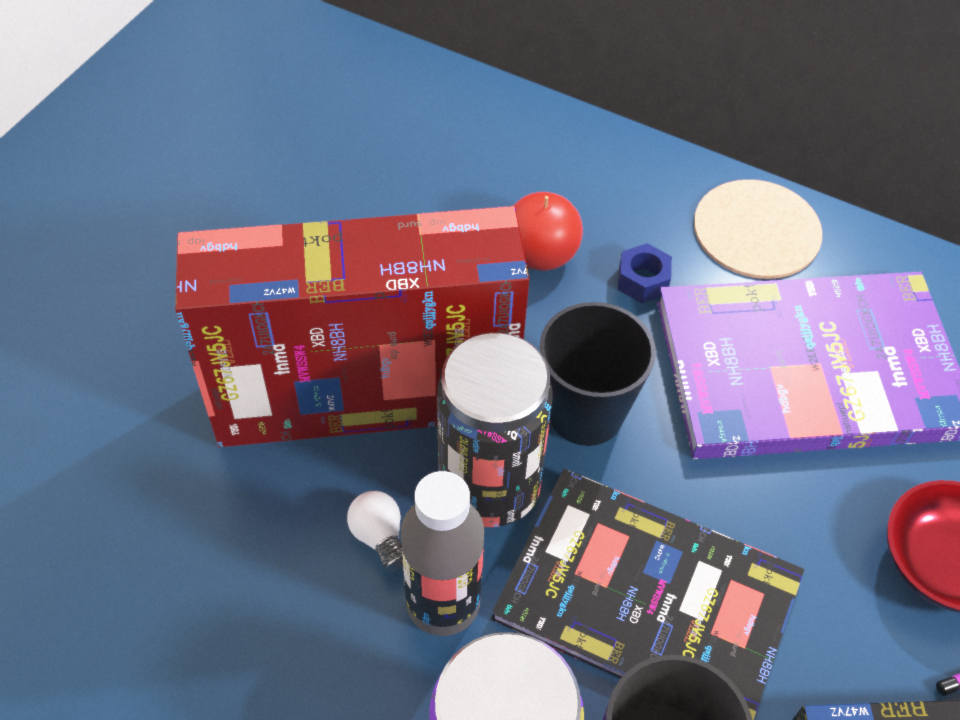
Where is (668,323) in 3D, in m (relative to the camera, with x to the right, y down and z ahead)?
(0.141, -0.027, 0.877)

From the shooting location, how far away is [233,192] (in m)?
0.956

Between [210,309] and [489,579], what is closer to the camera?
[210,309]

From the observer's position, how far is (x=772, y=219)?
0.948m

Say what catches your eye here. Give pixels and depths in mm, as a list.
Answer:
- bulb (378, 526): 754 mm
- book (810, 364): 848 mm

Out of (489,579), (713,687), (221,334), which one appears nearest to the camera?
(713,687)

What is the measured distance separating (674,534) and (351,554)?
215 millimetres

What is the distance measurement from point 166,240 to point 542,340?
336 millimetres

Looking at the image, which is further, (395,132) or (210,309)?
(395,132)

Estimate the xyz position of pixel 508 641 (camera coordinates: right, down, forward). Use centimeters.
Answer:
(1.5, 14.8, 61.2)

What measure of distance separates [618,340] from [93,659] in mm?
401

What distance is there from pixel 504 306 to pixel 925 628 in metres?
0.343

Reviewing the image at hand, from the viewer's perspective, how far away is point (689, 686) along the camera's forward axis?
68.2 cm

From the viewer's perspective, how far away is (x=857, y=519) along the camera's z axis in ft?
2.618

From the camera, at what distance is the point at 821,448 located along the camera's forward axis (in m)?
0.827

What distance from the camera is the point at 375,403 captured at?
31.38 inches

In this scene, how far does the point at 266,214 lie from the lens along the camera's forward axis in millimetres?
944

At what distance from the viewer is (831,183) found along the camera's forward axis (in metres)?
1.235
